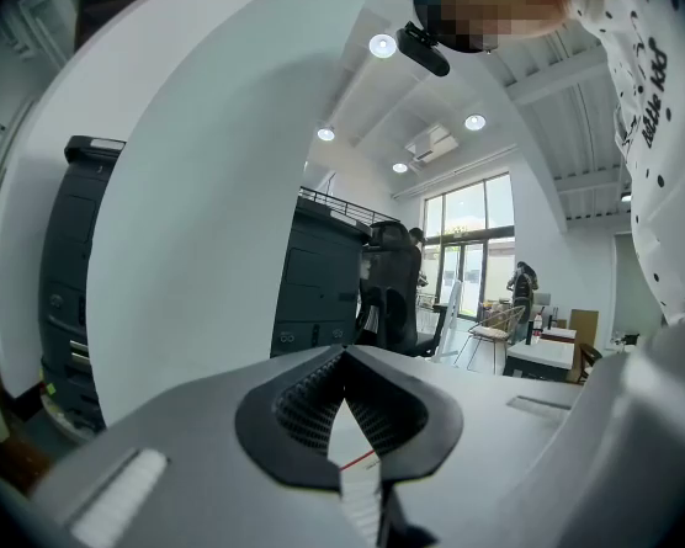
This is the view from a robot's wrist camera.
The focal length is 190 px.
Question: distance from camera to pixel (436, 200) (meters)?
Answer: 5.913 m.

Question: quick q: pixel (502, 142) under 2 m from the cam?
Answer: No.

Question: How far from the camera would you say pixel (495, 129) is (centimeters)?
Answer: 322.8 cm.

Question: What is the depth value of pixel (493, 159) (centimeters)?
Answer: 364.1 cm.

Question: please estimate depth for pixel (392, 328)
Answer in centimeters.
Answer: 104.0 cm.

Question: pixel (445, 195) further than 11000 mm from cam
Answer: No.

